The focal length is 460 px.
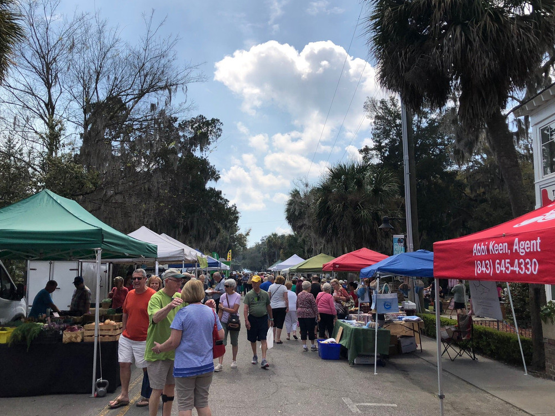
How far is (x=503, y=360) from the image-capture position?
396 inches

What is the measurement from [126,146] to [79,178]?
23.4 feet

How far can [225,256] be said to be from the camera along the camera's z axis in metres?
66.0

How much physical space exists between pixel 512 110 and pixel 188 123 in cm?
2073

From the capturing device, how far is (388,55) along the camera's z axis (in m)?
10.6

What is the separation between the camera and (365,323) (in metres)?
10.9

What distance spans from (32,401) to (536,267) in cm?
661

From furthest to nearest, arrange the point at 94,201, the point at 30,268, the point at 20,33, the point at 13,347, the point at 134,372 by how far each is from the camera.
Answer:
the point at 94,201
the point at 30,268
the point at 20,33
the point at 134,372
the point at 13,347

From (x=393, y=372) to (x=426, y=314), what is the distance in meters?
6.55

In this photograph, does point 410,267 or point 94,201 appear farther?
point 94,201

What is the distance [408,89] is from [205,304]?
7350 millimetres

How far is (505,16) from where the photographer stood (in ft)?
30.4

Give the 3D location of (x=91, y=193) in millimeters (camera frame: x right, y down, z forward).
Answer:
(-7921, -616, 19647)

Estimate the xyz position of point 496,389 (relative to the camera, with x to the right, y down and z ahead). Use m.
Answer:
(3.57, 2.96, 7.57)

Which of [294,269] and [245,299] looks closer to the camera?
[245,299]

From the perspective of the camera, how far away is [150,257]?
32.4 feet

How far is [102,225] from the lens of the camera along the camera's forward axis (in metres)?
8.02

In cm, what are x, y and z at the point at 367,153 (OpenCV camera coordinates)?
(764, -462, 3939)

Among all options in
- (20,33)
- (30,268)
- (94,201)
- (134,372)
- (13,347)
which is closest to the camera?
(13,347)

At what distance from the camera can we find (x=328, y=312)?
11.4m

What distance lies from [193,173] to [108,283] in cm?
1759

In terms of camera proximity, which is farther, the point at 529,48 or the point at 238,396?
the point at 529,48

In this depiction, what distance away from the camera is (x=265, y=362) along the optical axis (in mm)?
9032
